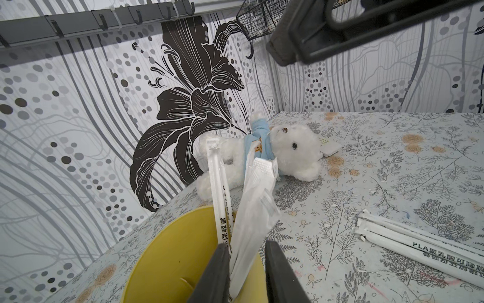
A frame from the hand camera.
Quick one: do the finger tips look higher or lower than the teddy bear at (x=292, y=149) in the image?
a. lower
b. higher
a
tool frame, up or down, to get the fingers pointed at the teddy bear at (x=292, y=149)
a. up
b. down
b
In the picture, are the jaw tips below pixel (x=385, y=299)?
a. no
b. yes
a
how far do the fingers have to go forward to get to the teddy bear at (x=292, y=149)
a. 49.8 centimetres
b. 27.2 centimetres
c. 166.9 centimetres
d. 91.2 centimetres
b
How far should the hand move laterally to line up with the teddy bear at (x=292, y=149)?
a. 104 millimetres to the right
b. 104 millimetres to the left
a
